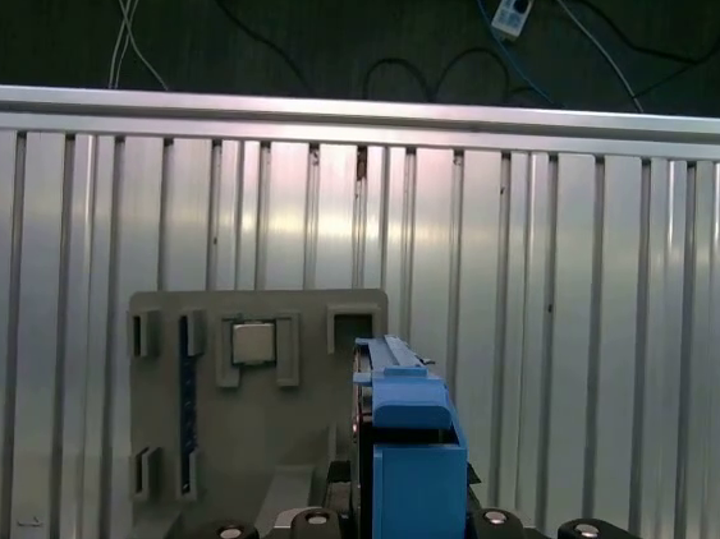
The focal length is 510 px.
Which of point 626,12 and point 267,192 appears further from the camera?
point 626,12

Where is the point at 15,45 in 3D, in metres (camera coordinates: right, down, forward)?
(-0.860, -0.561, 1.283)

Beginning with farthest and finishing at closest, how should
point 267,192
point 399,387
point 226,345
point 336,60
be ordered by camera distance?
point 336,60 > point 267,192 > point 226,345 > point 399,387

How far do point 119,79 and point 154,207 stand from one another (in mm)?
1046

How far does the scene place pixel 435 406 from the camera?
0.373 feet

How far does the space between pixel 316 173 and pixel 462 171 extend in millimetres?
122

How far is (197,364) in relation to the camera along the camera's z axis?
40.3 cm

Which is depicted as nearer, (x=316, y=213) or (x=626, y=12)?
(x=316, y=213)

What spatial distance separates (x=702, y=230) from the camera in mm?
425

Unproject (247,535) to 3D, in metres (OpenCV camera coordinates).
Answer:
(-0.023, 0.055, 0.103)

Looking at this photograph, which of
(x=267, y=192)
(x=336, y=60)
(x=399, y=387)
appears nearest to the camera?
(x=399, y=387)

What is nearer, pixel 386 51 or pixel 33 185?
pixel 33 185

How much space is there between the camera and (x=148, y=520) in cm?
38.7

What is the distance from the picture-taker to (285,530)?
0.110 metres

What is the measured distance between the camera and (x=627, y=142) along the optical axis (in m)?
0.425

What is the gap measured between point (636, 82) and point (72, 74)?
1.423 meters

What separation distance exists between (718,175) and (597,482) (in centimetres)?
27.9

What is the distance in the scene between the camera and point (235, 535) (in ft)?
0.341

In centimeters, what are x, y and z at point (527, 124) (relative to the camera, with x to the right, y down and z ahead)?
(14.0, -12.1, 42.6)

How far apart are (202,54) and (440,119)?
104.9 cm

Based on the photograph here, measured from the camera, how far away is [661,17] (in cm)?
130.7

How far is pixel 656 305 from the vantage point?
421 millimetres

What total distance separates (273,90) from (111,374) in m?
1.011
